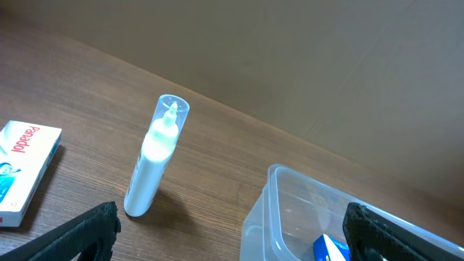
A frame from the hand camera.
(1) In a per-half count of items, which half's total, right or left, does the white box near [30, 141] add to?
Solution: left
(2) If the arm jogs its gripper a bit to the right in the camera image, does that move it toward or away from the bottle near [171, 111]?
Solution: away from
